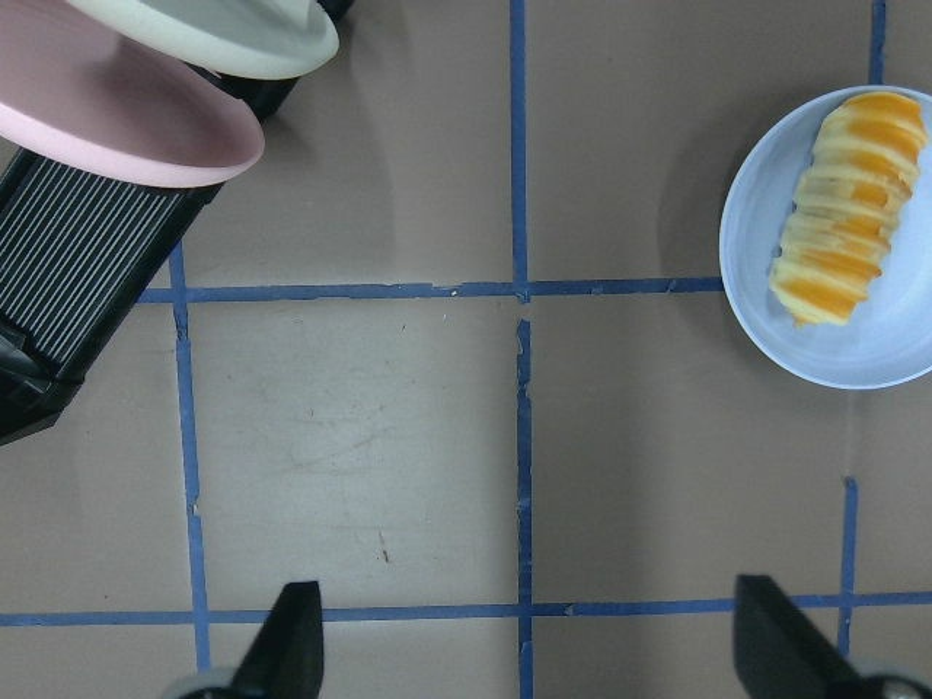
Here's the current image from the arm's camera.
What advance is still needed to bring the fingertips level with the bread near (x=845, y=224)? Approx. 11.1 in.
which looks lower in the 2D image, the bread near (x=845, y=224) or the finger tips The finger tips.
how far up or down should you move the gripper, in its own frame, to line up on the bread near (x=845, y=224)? Up 4.2 in.
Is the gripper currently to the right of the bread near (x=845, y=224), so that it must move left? no
